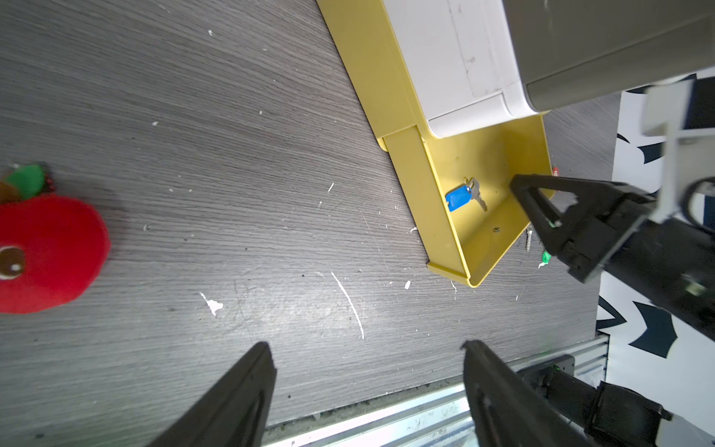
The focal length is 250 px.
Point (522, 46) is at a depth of 12.8 cm.
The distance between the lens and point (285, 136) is 21.0 cm.
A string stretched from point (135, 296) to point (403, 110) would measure 23.2 cm.
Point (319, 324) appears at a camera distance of 23.4 cm.
